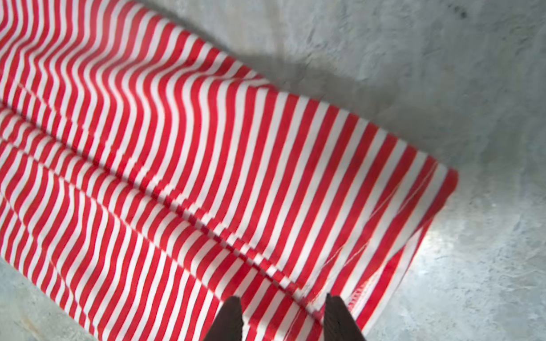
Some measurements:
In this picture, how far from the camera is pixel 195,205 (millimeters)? 176 mm
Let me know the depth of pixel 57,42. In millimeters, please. 182 mm
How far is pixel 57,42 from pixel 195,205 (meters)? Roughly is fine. 0.13 m
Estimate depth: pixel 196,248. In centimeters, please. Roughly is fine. 18 cm
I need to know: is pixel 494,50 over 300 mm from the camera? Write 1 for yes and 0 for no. 0
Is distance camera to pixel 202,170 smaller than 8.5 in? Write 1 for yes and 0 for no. 1
